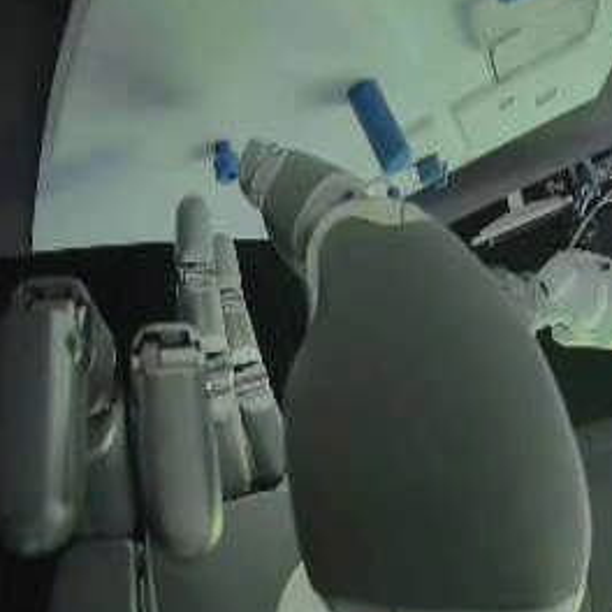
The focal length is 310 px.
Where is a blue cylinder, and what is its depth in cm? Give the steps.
Position in the image: (383, 133)
Edge pixels: (358, 82), (400, 167)
Size in the image = √((400 − 358)² + (167 − 82)²) = 95 px
Actual size ≈ 4.1 cm
Depth = focal length × actual size ÷ size in the image = 310 × 4.1 ÷ 95 = 13.4 cm
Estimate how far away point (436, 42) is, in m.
0.134
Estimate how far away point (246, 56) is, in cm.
11.0
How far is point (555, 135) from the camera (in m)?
0.325
